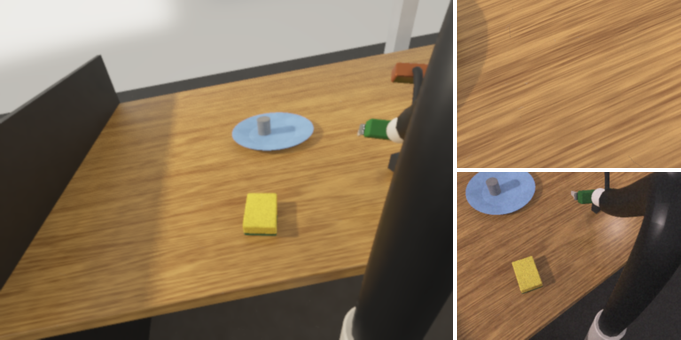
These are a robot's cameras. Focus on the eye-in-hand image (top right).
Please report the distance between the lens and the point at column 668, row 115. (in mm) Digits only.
257
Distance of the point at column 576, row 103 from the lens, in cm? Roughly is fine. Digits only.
28
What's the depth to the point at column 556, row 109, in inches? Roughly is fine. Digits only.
11
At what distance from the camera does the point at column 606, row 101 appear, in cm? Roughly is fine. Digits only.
28
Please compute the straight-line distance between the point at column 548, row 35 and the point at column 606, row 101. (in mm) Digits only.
93
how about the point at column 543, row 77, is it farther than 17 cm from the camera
Yep.
